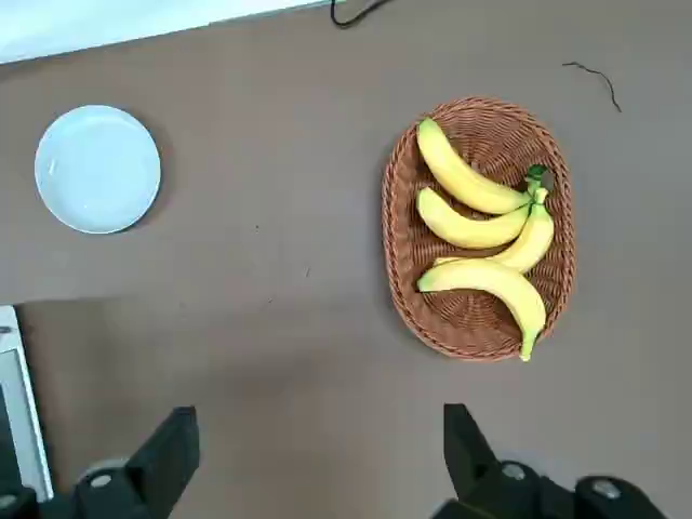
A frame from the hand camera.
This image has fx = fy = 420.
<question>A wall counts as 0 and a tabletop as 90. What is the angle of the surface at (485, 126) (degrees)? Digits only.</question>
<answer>44</answer>
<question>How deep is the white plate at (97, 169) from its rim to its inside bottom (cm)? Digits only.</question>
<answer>1.1</answer>
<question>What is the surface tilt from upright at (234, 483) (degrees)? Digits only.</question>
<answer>90</answer>
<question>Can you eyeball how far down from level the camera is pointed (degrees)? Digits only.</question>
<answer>88</answer>
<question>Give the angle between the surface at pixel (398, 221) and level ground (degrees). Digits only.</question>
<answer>46</answer>
